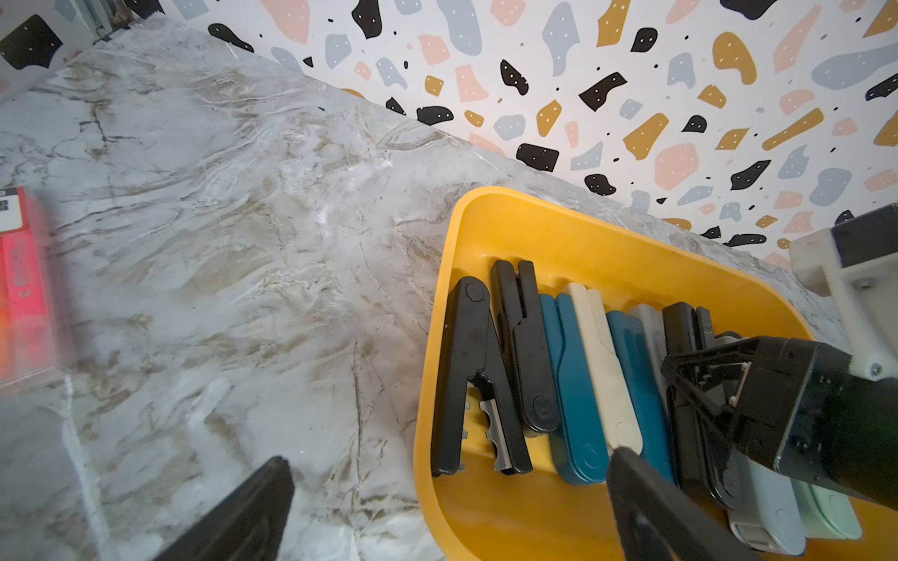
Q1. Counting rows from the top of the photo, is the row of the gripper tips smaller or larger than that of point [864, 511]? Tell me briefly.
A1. The row number is smaller for the gripper tips.

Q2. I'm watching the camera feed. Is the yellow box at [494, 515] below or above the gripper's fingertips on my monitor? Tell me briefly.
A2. In the 2D image, the yellow box at [494, 515] is below the gripper's fingertips.

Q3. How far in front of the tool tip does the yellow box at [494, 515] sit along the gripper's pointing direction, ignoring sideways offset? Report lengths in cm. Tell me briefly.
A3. 6.0cm in the pointing direction.

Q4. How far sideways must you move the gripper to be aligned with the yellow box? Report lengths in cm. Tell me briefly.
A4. Best guess: 3.3cm right.

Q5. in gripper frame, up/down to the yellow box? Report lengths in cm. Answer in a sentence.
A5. Offset is 12.7cm down.

